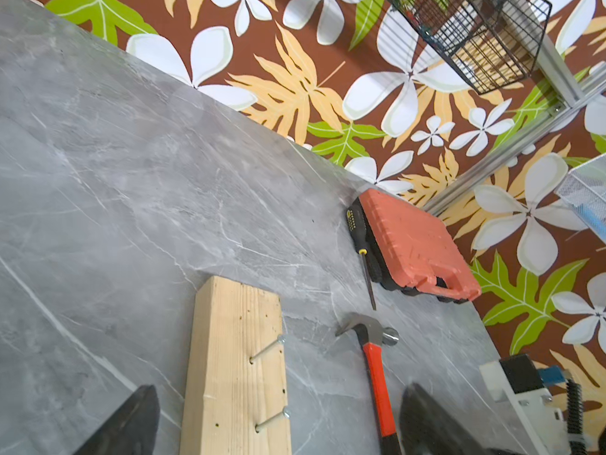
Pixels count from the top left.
- What about the hammer at (373, 336), within 60 cm of the jaw tips? Write 1 for yes and 0 for no.
= 1
